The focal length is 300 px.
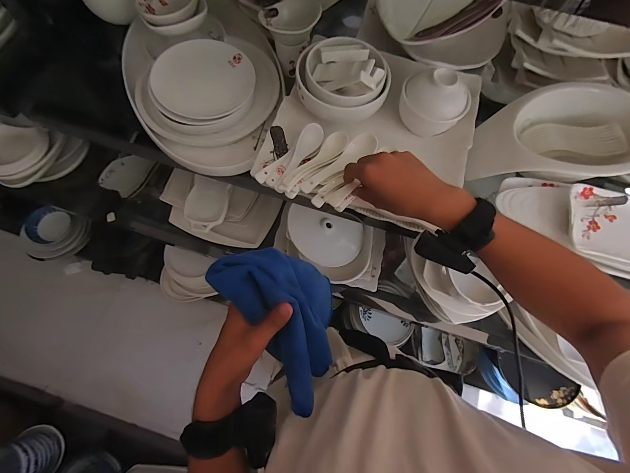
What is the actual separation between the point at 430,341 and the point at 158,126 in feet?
3.64

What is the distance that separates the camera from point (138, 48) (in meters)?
0.57

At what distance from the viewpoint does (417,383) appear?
1.124ft

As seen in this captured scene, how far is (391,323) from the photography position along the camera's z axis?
1.07 meters

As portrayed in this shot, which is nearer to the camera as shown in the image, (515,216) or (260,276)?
(260,276)

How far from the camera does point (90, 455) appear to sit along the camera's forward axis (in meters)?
1.08

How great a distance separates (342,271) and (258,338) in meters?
0.45

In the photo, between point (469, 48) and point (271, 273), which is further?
point (469, 48)

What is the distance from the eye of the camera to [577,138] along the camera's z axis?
19.81 inches

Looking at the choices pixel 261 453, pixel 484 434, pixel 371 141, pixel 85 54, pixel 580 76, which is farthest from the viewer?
pixel 85 54

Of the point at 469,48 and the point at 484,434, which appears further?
the point at 469,48

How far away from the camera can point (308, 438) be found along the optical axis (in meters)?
0.30

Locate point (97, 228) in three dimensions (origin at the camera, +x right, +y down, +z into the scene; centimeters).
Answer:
(-79.2, -3.0, 108.3)

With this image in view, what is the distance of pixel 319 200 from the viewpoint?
444 mm

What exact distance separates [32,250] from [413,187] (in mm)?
1555

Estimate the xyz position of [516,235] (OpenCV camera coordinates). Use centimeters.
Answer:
(22.2, -0.1, 32.8)

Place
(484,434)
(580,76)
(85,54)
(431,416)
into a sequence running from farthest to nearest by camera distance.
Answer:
(85,54), (580,76), (431,416), (484,434)

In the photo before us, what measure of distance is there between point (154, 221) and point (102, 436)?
32.50 inches

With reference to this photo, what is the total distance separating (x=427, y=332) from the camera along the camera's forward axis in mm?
1146

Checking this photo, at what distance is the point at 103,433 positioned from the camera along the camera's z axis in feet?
3.56

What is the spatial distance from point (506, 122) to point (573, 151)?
0.12 meters

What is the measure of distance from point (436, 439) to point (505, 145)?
1.578ft

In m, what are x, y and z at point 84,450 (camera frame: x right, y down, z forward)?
(-0.853, 0.792, 1.103)
